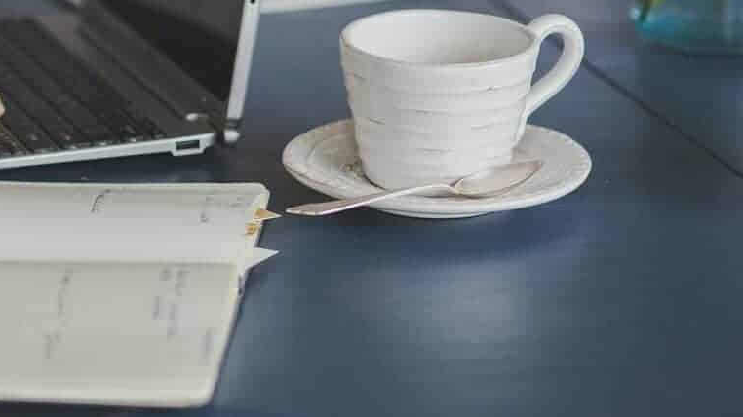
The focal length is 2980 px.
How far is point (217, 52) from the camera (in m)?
1.546
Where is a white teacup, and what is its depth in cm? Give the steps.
Pixel: (447, 88)
Edge pixels: (356, 119), (580, 48)
Apparent span = √((580 - 356)² + (119 - 48)²) = 235 px
Real span ≈ 11.3 cm
Depth = focal length · real span / apparent span = 2980 · 11.3 / 235 = 143.3 cm
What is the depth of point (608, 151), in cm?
151.0
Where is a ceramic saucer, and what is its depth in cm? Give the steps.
Pixel: (346, 178)
Edge pixels: (281, 160), (587, 178)
Apparent span = √((587 - 281)² + (178 - 160)²) = 307 px
Real span ≈ 15.0 cm
Depth = focal length · real span / apparent span = 2980 · 15.0 / 307 = 145.6 cm
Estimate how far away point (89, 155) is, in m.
1.504
